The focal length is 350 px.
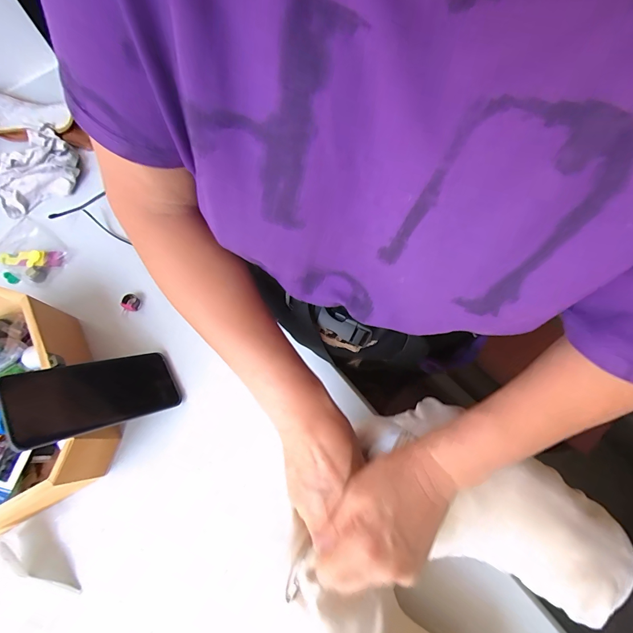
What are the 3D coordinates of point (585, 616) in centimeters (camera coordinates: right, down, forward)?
(22.9, 25.5, 29.1)

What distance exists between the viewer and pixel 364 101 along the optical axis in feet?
0.522

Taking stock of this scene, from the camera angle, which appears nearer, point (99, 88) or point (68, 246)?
point (99, 88)

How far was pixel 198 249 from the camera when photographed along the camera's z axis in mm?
276

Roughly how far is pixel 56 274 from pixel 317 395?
441 mm

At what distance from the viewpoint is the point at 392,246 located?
22.1 cm

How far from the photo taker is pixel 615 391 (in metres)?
0.240

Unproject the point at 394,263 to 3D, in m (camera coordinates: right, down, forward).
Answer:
(0.052, -0.035, 0.231)

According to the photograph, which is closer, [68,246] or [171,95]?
[171,95]

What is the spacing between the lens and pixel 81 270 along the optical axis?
0.510m

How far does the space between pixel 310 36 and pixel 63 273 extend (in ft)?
1.674

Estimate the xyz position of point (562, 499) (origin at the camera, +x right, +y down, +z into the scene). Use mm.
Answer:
(216, 161, 303)

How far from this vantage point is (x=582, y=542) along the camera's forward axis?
292mm

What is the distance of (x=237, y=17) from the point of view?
0.148 metres

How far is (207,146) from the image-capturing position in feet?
0.618

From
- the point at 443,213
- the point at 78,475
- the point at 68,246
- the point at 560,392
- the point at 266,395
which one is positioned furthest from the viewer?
the point at 68,246

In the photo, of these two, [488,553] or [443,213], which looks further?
[488,553]

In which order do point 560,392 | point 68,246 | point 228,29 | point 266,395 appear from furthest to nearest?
point 68,246 → point 266,395 → point 560,392 → point 228,29

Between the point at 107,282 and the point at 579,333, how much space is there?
0.567 metres

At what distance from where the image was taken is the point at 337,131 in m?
0.171

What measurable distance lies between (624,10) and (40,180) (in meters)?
0.683

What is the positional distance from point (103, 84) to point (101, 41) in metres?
0.024

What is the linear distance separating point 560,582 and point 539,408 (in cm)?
17.1
